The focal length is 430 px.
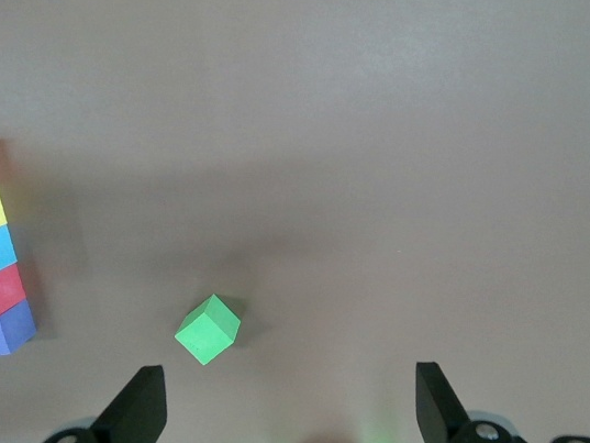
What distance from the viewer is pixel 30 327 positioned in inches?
26.60

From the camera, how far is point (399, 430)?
703 mm

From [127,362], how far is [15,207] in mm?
288

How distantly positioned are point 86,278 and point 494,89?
64.7 centimetres

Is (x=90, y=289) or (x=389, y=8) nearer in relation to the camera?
(x=389, y=8)

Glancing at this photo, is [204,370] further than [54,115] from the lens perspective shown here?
Yes

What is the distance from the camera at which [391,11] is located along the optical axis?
0.530 metres

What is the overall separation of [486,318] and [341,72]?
1.395 feet

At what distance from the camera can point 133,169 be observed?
0.608 metres

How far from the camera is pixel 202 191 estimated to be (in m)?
0.611

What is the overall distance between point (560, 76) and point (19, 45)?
71.5 centimetres

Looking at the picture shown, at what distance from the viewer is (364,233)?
0.613 m

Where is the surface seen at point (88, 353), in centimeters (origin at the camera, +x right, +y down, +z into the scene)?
(-32.9, 21.1, 69.6)

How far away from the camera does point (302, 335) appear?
66.5cm

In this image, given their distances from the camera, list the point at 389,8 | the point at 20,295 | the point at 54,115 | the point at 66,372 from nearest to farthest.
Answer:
the point at 389,8, the point at 54,115, the point at 20,295, the point at 66,372

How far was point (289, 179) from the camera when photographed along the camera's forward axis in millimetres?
598

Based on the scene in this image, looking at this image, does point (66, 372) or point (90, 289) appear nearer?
point (90, 289)

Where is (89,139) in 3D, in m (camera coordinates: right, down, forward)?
(-0.284, -0.114, 0.600)

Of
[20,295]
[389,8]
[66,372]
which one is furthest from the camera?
[66,372]

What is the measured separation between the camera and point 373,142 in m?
0.577

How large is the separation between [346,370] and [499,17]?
55.3 centimetres

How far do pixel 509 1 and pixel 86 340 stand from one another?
0.780 m

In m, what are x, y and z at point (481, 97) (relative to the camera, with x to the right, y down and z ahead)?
(0.250, -0.166, 0.550)
